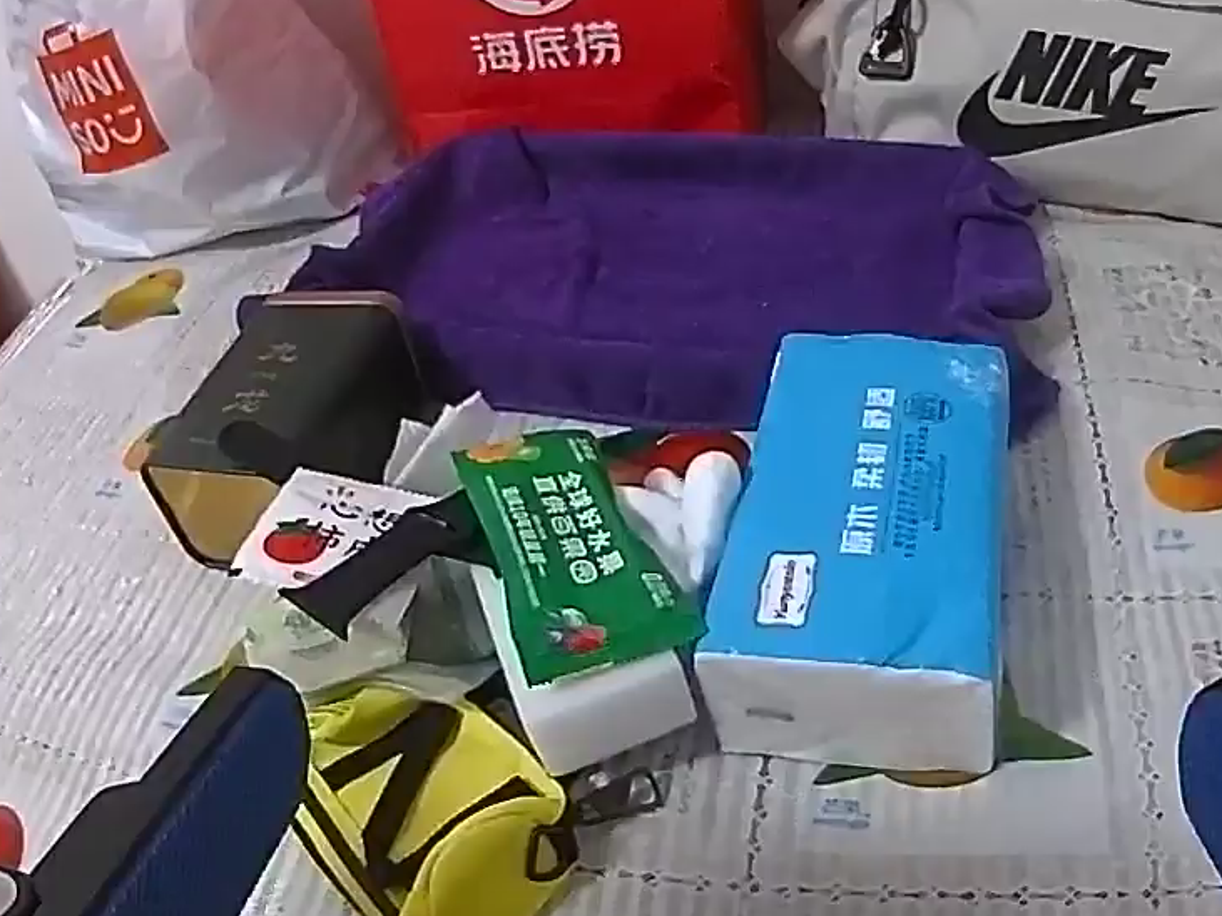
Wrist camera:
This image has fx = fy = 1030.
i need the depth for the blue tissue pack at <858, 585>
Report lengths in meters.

about 0.297 m

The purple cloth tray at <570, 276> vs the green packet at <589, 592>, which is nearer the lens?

the green packet

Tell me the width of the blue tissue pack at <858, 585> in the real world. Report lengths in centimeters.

about 8.5 cm

